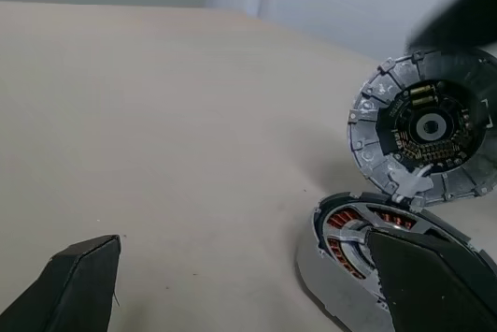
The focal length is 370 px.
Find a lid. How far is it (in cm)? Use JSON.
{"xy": [424, 136], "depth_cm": 16.8}
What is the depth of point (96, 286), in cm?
8.4
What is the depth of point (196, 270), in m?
0.168
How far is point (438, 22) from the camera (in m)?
0.160
